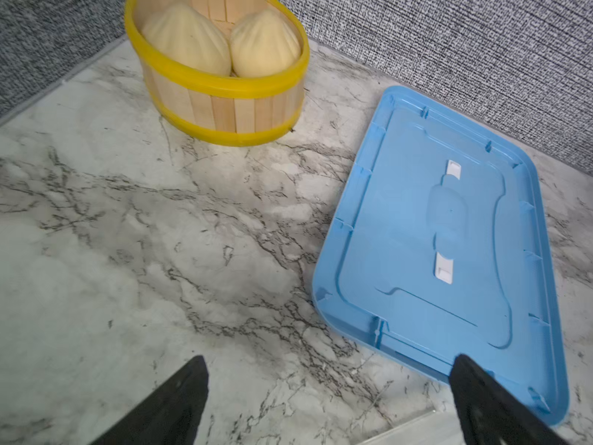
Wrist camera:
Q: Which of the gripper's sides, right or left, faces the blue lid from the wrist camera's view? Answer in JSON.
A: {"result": "right"}
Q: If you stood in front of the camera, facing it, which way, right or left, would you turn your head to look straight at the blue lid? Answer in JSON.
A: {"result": "left"}
